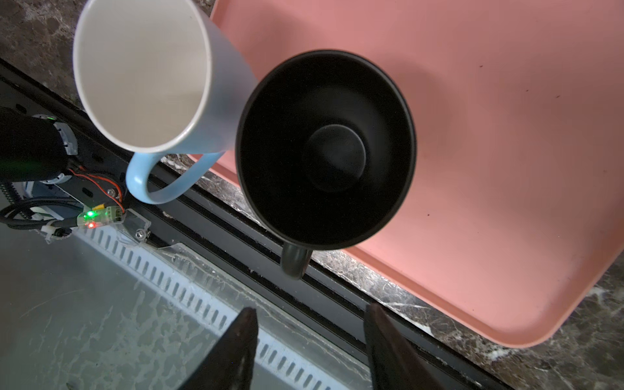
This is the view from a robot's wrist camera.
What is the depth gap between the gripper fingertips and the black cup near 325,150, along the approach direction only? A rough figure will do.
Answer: 13 cm
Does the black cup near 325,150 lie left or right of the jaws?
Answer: right
